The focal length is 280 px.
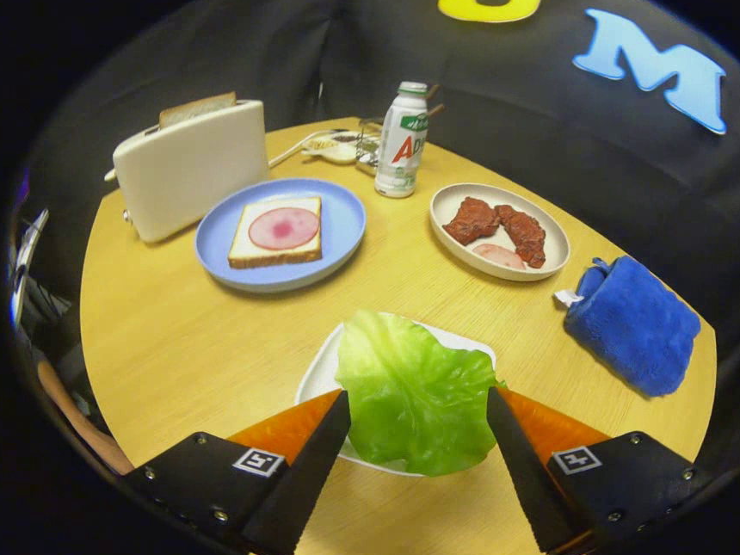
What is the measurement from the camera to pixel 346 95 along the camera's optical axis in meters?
0.75

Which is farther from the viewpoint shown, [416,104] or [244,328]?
[416,104]

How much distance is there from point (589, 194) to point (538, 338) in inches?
17.51

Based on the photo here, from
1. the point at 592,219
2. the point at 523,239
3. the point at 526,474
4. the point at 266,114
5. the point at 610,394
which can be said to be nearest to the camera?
the point at 526,474

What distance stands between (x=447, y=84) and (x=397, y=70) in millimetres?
173

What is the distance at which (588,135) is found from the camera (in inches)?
14.39

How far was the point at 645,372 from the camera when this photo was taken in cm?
16.6

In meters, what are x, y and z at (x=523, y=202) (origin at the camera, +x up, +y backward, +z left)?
(0.141, -0.387, -0.239)

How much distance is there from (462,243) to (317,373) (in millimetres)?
235

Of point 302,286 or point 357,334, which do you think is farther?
point 302,286

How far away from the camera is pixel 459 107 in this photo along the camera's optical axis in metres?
0.54

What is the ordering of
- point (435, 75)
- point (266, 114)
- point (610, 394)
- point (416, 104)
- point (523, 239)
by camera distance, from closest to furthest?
point (610, 394)
point (416, 104)
point (523, 239)
point (435, 75)
point (266, 114)

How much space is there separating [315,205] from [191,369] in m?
0.26

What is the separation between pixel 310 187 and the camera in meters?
0.37

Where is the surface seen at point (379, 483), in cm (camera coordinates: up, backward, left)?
(-16.0, -14.3, 0.3)

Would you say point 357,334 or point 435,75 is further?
point 435,75

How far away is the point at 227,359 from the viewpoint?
213 mm

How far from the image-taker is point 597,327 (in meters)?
0.21

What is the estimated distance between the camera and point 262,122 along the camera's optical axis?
0.31 metres

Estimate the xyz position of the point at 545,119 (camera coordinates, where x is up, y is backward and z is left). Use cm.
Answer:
(39.1, -41.4, -34.5)

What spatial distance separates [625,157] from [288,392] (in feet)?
2.24

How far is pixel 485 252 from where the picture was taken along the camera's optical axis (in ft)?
1.04

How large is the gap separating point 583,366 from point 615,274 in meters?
0.12
